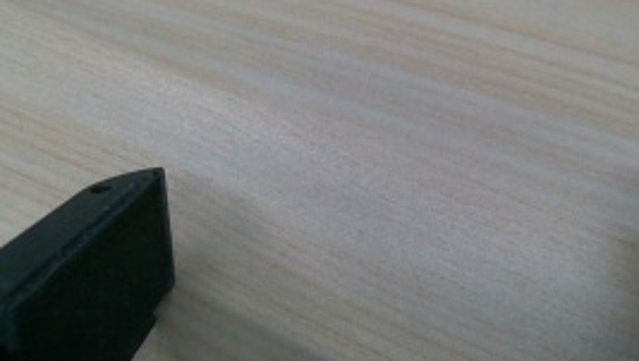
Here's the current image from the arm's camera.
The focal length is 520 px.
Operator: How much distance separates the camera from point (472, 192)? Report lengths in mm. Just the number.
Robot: 105
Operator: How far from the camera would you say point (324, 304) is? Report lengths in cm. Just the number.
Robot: 10.0
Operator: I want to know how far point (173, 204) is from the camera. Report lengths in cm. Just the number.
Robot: 11.0
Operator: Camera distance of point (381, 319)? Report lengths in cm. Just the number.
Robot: 9.8
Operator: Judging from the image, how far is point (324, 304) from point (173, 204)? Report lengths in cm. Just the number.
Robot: 3.7
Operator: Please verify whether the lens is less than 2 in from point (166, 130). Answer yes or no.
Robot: No.
